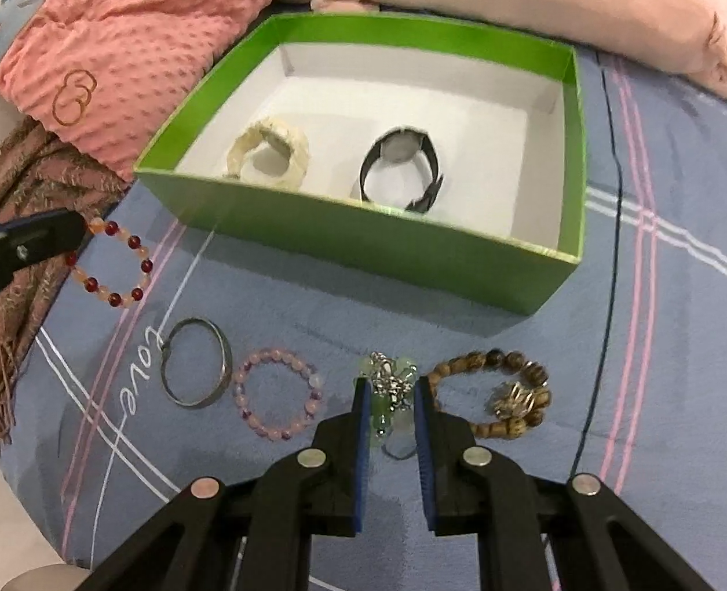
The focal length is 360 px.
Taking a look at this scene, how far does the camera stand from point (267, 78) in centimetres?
29.7

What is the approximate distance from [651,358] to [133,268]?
0.399m

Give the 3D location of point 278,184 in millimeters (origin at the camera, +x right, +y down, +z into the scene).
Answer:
(-62, -79, 244)

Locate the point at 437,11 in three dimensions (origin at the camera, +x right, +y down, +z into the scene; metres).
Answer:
(0.083, -0.358, 0.336)

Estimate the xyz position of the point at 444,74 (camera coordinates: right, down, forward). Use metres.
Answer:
(0.068, -0.197, 0.268)

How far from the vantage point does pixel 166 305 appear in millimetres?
239

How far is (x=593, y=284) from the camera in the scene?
0.663 feet

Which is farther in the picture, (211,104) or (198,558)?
(211,104)

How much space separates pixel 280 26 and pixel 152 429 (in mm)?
360

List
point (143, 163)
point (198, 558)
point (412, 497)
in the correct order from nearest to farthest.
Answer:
1. point (198, 558)
2. point (412, 497)
3. point (143, 163)

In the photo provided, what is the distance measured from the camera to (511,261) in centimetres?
15.4

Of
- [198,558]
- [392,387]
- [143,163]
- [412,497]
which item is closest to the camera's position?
[198,558]

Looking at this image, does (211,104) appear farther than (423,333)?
Yes

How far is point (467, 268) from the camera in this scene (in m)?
0.176

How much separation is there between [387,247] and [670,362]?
0.679 ft

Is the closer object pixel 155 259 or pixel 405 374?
pixel 405 374

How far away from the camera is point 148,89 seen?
0.873 feet

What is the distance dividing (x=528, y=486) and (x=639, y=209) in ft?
0.868

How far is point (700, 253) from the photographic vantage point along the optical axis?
195mm

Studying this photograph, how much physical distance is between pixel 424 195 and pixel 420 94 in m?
0.133

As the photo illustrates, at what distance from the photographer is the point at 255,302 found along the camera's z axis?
22.9 cm

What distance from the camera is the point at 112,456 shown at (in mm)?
200

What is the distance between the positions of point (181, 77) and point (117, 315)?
0.256 metres
